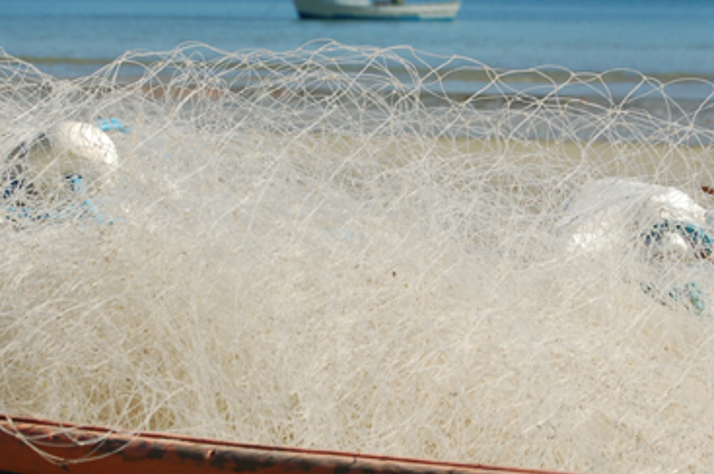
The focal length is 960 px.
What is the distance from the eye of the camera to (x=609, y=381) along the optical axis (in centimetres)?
246

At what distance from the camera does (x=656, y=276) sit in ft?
9.23

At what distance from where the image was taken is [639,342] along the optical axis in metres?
2.65

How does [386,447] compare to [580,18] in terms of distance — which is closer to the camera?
[386,447]

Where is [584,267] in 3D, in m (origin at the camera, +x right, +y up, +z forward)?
(0.65, -0.08, 2.74)

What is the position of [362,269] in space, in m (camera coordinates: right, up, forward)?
(0.02, -0.09, 2.70)

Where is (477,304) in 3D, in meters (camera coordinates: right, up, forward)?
(0.33, -0.18, 2.60)

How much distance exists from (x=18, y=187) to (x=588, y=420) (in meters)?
1.99

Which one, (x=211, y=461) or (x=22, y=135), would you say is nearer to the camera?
(x=211, y=461)

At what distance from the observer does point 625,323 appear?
263 cm

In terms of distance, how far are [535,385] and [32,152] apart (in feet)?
6.45

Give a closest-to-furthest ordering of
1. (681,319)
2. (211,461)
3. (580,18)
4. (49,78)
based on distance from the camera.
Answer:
1. (211,461)
2. (681,319)
3. (49,78)
4. (580,18)

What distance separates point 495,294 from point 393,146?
3.56 feet

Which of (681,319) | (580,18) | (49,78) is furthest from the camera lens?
(580,18)

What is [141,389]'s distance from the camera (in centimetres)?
257

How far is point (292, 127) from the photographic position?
139 inches

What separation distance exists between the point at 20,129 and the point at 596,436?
7.50ft

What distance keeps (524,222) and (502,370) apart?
823mm

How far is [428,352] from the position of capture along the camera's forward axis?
2.48 metres

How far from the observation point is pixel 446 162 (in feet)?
11.0

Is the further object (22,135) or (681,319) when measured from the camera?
(22,135)

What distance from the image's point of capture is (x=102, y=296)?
259 centimetres

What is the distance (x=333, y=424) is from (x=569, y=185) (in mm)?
1479
